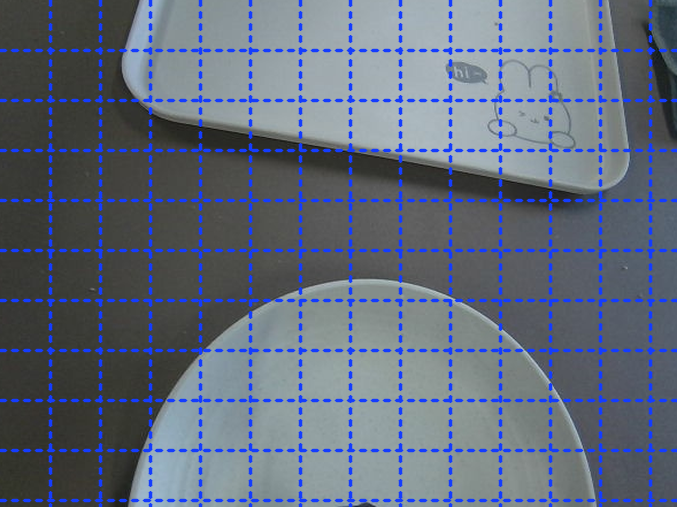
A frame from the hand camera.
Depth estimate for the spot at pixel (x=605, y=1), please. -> 38.3 cm
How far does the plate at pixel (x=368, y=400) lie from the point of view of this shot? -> 26.0 cm
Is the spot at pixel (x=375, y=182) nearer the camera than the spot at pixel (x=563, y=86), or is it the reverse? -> the spot at pixel (x=375, y=182)
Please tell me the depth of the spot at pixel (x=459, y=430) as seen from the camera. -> 26.3 cm
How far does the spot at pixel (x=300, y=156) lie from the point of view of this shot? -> 30.4 cm
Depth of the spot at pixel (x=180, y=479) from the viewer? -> 22.5 cm
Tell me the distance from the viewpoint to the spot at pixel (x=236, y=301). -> 26.7 cm
